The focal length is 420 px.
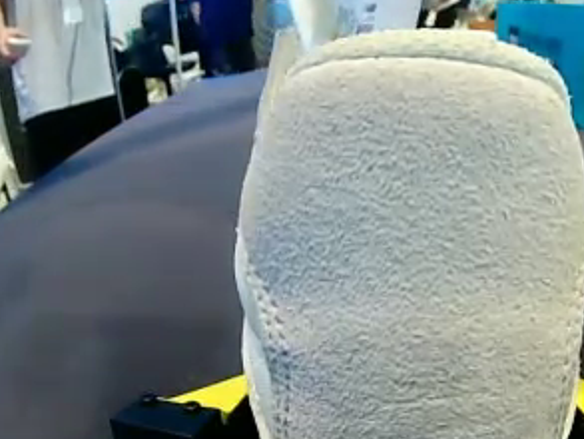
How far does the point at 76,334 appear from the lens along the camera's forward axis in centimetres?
19.7

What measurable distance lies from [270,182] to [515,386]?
5.4 centimetres

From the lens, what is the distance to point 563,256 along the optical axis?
59 mm

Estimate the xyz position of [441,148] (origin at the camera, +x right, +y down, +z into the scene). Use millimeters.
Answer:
(23, -11, 63)

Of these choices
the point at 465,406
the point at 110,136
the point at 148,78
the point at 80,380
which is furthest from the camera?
the point at 148,78

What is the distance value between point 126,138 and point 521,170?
579 millimetres

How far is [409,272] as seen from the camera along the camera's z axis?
0.063 meters

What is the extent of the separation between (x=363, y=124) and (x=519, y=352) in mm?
45

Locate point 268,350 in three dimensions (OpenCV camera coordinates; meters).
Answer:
(-0.005, 0.023, 0.073)

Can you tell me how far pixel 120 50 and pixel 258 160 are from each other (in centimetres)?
365.8

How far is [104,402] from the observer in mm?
155

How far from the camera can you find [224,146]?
43.6 centimetres

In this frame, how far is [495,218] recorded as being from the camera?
6.0 centimetres

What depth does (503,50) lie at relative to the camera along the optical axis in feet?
0.208

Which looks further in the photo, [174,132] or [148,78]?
[148,78]

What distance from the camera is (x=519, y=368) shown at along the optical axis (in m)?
0.058

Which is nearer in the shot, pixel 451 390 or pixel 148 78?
pixel 451 390

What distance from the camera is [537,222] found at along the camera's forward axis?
60 millimetres

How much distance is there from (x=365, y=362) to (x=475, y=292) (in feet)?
0.068

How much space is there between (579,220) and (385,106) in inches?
1.54

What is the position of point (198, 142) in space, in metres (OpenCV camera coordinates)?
(-0.109, -0.085, 0.464)

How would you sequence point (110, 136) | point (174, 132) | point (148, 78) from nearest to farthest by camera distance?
point (174, 132)
point (110, 136)
point (148, 78)

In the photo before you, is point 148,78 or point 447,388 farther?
point 148,78
